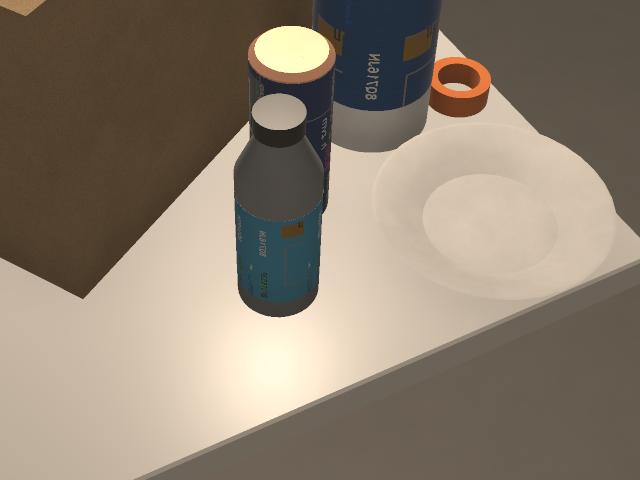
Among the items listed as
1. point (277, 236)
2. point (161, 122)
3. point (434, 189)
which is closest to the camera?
point (277, 236)

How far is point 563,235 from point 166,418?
292 mm

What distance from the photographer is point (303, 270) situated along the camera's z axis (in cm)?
67.6

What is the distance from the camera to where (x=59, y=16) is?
567 millimetres

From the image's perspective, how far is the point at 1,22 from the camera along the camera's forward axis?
55.7cm

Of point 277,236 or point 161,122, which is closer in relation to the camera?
point 277,236

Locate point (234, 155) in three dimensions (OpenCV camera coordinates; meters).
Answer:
(-0.061, -0.061, 0.798)

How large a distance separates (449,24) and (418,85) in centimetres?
118.7

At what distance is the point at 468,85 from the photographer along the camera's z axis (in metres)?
0.857

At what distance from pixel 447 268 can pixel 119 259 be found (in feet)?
0.702

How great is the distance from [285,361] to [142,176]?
0.151 meters

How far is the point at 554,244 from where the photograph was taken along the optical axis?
745mm

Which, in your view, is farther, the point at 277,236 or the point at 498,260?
the point at 498,260

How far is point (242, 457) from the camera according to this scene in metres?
0.661

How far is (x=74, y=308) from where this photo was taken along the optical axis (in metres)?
0.702

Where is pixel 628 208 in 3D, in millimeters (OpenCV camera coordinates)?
(454, -46, 1639)

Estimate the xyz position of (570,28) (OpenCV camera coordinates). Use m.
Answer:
(0.433, -0.366, 1.924)

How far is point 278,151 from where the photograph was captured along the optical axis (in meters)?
0.612

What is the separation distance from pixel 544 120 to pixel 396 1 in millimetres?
1100

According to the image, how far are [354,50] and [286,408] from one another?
24.4cm

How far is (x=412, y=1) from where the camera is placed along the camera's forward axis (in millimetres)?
711

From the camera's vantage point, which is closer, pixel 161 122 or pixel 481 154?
pixel 161 122

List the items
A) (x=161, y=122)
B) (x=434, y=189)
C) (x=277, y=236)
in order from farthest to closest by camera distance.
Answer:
(x=434, y=189), (x=161, y=122), (x=277, y=236)
